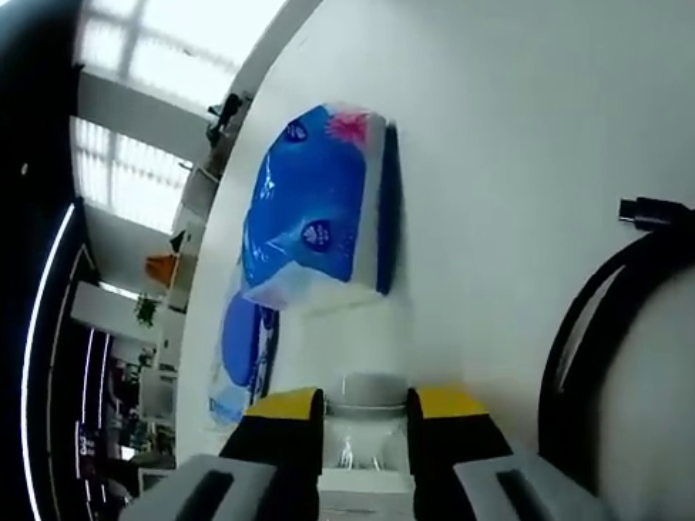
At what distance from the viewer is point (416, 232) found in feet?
0.531

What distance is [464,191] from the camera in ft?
0.464

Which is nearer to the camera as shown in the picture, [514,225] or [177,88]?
[514,225]

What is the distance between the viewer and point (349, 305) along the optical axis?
18.8 centimetres

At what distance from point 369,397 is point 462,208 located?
9.8 centimetres

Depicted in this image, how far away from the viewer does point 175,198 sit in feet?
12.803

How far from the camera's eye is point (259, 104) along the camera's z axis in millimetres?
1035

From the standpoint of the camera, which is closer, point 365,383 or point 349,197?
point 365,383

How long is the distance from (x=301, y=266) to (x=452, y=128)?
0.119m

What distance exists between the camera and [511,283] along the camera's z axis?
109mm

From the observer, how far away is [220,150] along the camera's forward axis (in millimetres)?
2690

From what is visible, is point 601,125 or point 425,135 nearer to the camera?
point 601,125

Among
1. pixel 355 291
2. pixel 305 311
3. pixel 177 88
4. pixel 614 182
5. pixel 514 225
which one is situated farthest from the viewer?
pixel 177 88

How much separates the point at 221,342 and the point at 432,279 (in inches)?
11.13

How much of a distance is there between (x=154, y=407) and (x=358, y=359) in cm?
327.7

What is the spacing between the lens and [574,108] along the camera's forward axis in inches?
3.78

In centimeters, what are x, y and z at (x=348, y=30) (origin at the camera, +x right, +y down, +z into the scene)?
(-0.8, -42.1, 43.6)

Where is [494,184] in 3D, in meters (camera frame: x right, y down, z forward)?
(0.070, -0.036, 0.128)

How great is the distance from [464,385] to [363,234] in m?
0.092

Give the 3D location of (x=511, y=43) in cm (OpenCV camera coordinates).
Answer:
(10.2, -13.9, 13.3)

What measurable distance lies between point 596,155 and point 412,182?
110 mm

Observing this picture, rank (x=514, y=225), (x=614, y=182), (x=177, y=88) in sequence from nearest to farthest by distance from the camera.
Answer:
1. (x=614, y=182)
2. (x=514, y=225)
3. (x=177, y=88)

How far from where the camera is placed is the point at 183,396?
70.4 cm
